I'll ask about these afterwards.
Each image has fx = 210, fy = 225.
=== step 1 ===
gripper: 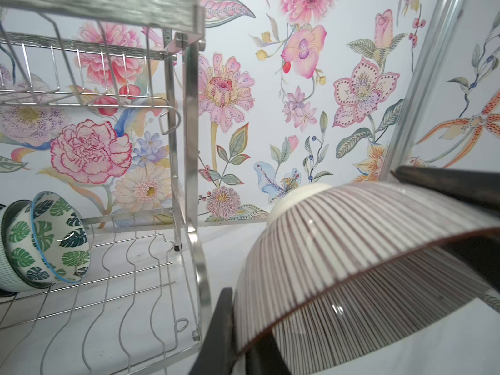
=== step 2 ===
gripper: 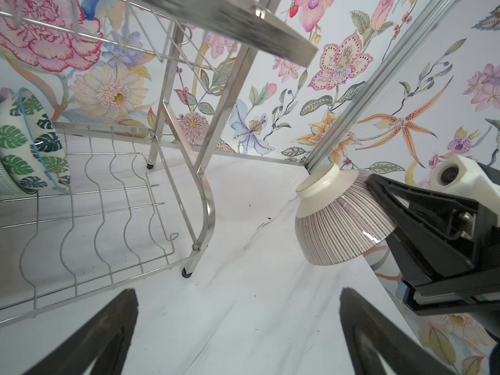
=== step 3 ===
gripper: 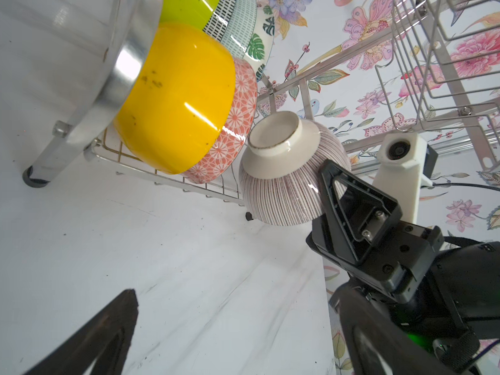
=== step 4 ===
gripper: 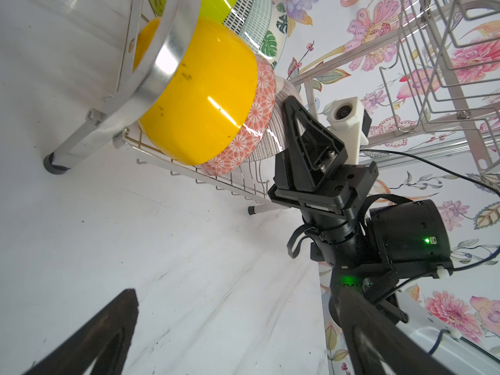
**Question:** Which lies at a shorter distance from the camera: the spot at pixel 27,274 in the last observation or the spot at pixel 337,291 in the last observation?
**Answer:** The spot at pixel 27,274 in the last observation is closest.

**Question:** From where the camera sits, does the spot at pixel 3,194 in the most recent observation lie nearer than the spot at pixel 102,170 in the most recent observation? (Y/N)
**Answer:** Y

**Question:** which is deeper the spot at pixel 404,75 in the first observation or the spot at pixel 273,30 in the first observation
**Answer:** The spot at pixel 404,75 in the first observation, it's more distant.

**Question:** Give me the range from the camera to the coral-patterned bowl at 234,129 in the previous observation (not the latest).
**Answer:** Estimated at 0.156 meters.

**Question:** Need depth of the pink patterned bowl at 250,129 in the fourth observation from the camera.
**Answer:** 0.164 meters.

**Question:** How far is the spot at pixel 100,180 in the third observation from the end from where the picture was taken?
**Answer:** About 0.369 meters from the camera.

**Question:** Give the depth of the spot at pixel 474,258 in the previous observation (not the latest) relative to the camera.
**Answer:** About 0.212 meters.

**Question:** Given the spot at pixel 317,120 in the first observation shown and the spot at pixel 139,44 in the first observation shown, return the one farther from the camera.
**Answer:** The spot at pixel 317,120 in the first observation shown is farther.

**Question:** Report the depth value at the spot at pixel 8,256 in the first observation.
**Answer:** The camera is 0.215 meters from the spot at pixel 8,256 in the first observation.

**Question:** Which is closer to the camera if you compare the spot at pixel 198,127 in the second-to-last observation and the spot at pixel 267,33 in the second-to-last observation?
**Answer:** Pretty sure it's the spot at pixel 198,127 in the second-to-last observation.

